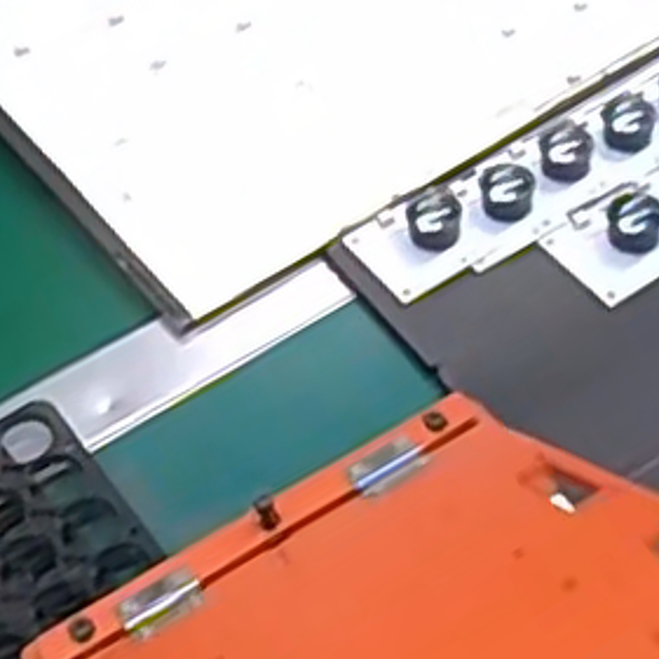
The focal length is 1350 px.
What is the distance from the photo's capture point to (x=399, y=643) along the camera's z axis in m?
0.363

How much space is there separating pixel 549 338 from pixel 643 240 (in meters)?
0.059

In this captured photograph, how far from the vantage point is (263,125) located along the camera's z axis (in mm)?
605

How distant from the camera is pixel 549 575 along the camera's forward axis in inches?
14.35

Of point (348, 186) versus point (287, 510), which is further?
point (348, 186)

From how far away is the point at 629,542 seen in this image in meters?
0.363

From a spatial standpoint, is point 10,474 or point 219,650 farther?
point 10,474

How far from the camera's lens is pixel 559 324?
526 millimetres

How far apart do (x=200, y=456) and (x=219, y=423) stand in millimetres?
16

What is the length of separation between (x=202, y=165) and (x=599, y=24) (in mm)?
205

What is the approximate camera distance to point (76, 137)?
1.984 ft

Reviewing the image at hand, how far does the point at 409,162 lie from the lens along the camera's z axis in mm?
584

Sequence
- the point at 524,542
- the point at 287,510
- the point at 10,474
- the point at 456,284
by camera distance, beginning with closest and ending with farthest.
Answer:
the point at 524,542, the point at 287,510, the point at 10,474, the point at 456,284

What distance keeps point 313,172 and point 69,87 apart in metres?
0.133

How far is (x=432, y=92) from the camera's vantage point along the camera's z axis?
0.613 meters

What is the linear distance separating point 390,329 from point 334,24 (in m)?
0.192

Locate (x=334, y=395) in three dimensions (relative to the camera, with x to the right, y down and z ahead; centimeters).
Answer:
(0.2, 2.4, 50.9)

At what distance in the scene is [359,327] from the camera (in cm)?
53.1

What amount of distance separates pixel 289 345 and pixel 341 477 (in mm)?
99

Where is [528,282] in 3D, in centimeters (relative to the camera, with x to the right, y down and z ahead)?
(7.9, -1.9, 54.0)

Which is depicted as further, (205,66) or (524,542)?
(205,66)

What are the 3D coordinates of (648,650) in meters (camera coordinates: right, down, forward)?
(0.074, 0.074, 0.325)

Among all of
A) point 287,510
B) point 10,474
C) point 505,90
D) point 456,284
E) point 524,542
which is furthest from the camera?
point 505,90
